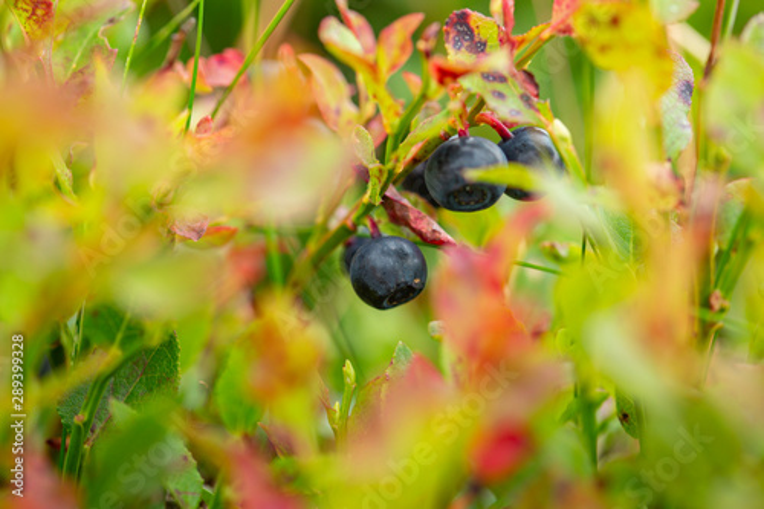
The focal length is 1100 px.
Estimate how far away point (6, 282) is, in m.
0.071
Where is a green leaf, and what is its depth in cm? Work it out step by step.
Position in the image: (130, 375)
Endpoints: (71, 425), (170, 333)
Span in pixels = √((170 − 71)² + (425 − 333)²) = 135 px
Actual span ≈ 1.2 cm
Distance = focal length × actual span / span in pixels = 1100 × 1.2 / 135 = 9.8 cm
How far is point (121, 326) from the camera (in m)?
0.094
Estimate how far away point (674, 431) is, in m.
0.072
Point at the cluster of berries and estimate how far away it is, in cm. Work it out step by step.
Position in the image: (449, 191)
Endpoints: (355, 289), (537, 127)
Span in pixels = √((537 − 355)² + (289 − 127)²) = 244 px
Actual span ≈ 2.5 cm
Distance = focal length × actual span / span in pixels = 1100 × 2.5 / 244 = 11.3 cm
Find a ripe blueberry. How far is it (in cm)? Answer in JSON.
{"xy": [454, 173], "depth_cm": 10.4}
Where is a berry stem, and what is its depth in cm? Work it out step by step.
Position in the image: (356, 217)
Endpoints: (289, 282), (482, 98)
Span in pixels = √((482 − 289)² + (282 − 98)²) = 267 px
Actual span ≈ 2.9 cm
Distance = focal length × actual span / span in pixels = 1100 × 2.9 / 267 = 11.9 cm
